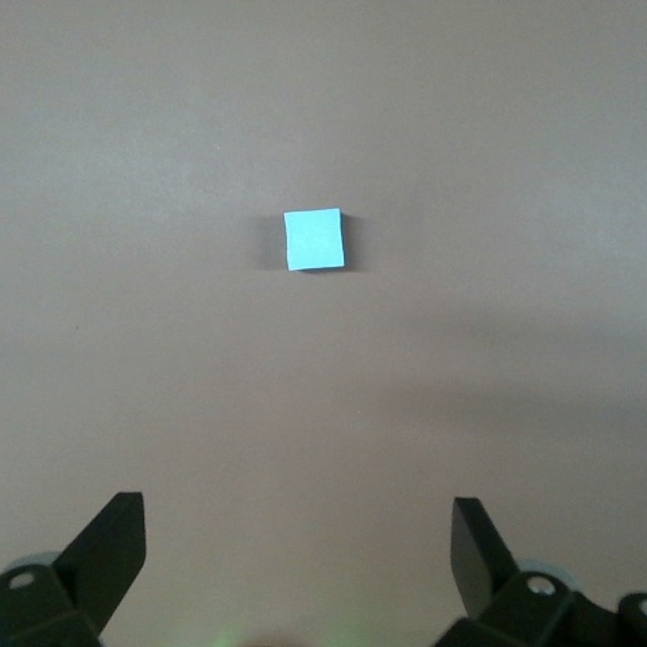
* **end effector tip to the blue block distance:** 41.1cm
